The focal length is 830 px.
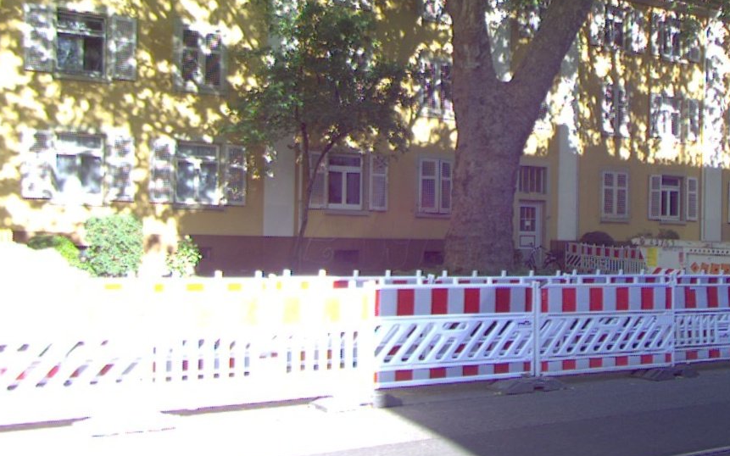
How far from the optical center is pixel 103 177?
21.1 m

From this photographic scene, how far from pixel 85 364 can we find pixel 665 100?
2795 centimetres

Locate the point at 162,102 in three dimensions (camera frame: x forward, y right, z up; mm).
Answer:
(21838, -5272, 3115)

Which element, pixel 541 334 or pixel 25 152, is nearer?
pixel 541 334

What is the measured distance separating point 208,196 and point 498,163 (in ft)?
38.3

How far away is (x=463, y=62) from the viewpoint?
1267cm

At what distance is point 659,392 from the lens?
25.6 feet

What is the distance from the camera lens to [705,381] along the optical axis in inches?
338

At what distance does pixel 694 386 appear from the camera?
27.0ft

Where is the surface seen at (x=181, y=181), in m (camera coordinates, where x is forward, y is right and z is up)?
(22.49, -4.90, 1.19)

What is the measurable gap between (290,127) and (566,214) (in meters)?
10.6

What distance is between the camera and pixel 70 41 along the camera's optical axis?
20979 mm

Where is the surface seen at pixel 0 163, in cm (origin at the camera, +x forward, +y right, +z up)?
(1999, -866, 148)

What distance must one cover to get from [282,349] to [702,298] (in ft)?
17.2

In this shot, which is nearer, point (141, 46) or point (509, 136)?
point (509, 136)

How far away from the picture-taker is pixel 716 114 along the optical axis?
107ft

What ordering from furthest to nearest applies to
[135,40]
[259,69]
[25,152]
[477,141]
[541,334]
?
1. [259,69]
2. [135,40]
3. [25,152]
4. [477,141]
5. [541,334]

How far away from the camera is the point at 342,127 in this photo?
786 inches

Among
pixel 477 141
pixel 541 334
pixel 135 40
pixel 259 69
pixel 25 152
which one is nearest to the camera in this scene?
pixel 541 334

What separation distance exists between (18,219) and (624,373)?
51.8 feet

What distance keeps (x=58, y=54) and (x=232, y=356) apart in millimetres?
14532

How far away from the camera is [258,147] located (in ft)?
76.0
